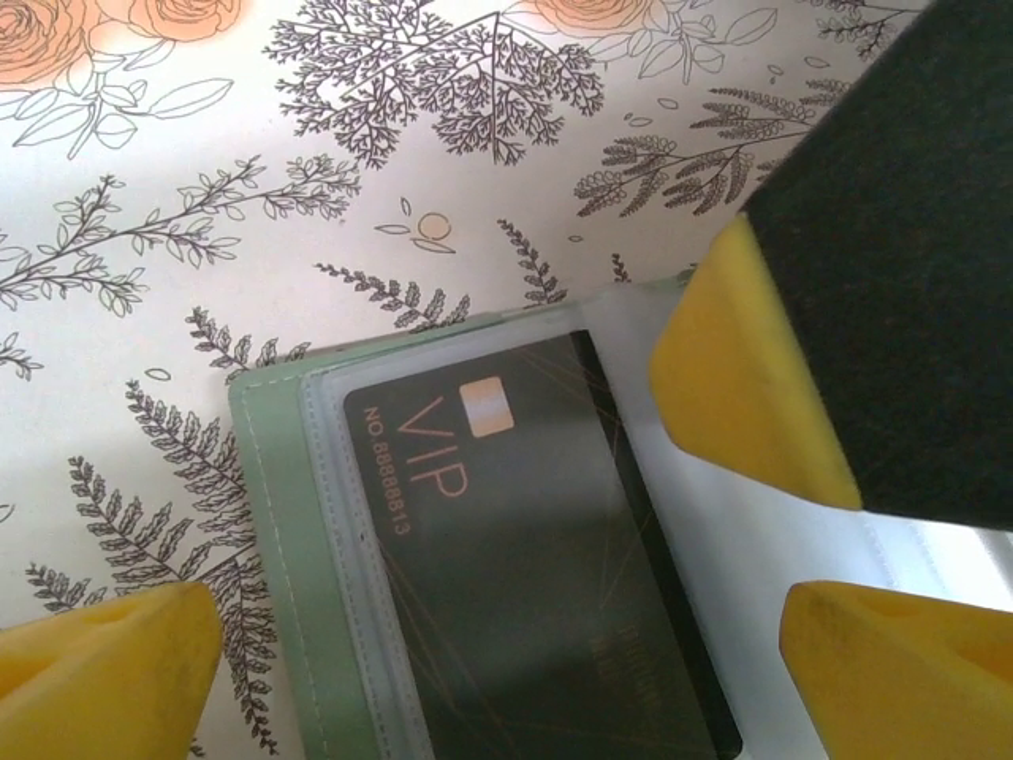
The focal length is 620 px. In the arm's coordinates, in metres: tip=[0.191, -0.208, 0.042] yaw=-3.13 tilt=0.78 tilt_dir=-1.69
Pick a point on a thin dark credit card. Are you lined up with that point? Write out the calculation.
Thin dark credit card: pixel (554, 640)
Spot straight below the gripper: (508, 603)
Offset right in the image: about 0.008 m
Offset up in the image: about -0.007 m
Image right, in the arm's axes = (cos(yaw), sin(yaw)) = (cos(-3.13), sin(-3.13)) = (-1.000, -0.012)
Image up, in the arm's axes = (-sin(yaw), cos(yaw)) = (0.012, -1.000)
Move = offset right * image right + offset up * image up = 0.008 * (-1.000, -0.012) + (-0.007) * (0.012, -1.000) = (-0.008, 0.007) m
New position = tip + move = (0.191, -0.208) + (-0.008, 0.007) = (0.183, -0.201) m
Length of the move = sqrt((-0.008)^2 + 0.007^2) = 0.011 m
Lined up (within 0.02 m)? 0.011 < 0.02, so yes
